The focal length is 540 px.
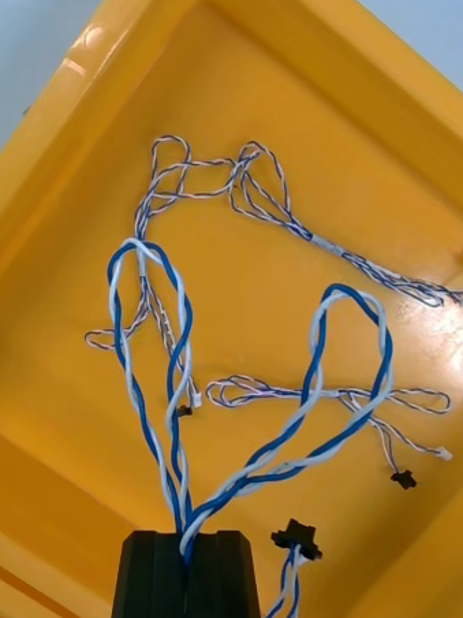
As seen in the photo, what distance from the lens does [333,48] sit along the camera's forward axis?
0.784 feet

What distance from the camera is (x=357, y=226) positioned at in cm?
30.4

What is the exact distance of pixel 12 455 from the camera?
1.008 feet

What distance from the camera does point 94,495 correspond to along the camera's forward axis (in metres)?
0.324

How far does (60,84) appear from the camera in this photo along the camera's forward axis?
0.703 feet

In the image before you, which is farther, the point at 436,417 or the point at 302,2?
the point at 436,417

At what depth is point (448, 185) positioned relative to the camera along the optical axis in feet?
0.956

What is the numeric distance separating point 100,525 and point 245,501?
8.7 cm

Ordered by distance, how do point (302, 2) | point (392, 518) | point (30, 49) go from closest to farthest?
point (302, 2)
point (30, 49)
point (392, 518)

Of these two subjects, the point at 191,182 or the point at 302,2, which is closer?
the point at 302,2

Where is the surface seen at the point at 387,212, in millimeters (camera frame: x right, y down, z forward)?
(86, -54, 305)

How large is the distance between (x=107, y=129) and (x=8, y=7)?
0.263 feet

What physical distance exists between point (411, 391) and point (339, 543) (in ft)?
0.348

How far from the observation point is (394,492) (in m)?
0.341

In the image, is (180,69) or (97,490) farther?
(97,490)

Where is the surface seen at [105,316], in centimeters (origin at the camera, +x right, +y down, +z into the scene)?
(-7.1, 0.4, 30.2)

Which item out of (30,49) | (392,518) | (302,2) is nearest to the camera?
(302,2)

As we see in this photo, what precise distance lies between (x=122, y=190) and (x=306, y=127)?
106 millimetres

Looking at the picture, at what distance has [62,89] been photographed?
21.5 cm

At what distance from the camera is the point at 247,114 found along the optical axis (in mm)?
287

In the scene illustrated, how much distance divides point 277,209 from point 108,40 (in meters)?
0.127

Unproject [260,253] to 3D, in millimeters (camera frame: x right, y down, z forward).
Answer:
(16, -31, 303)

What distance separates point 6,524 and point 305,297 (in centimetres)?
19.7
